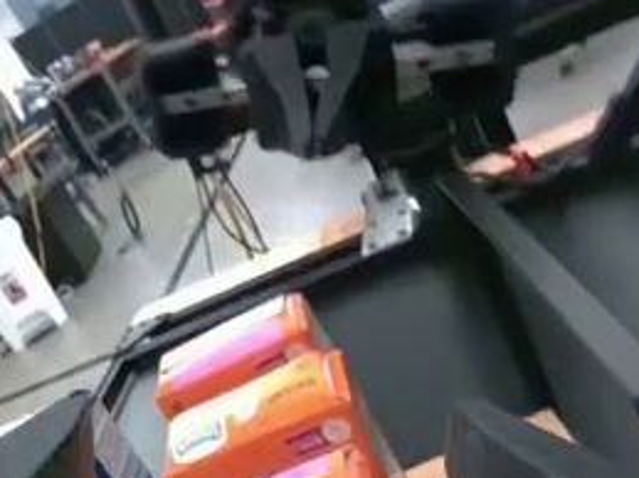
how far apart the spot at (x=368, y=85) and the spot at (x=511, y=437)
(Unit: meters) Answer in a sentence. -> Going straight from the spot at (x=368, y=85) to the spot at (x=511, y=437) covers 0.325 m.
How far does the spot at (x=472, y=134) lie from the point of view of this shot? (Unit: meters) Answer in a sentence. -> The range from the camera to the spot at (x=472, y=134) is 0.775 m.
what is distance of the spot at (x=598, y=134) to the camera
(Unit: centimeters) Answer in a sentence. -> The z-distance from the camera to the spot at (x=598, y=134) is 72.7 cm.
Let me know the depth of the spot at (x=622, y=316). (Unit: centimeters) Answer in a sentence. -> The z-distance from the camera to the spot at (x=622, y=316) is 53.4 cm.
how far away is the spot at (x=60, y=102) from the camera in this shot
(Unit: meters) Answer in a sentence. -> The spot at (x=60, y=102) appears at a camera distance of 5.031 m.
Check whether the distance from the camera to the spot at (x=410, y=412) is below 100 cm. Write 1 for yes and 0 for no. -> 1
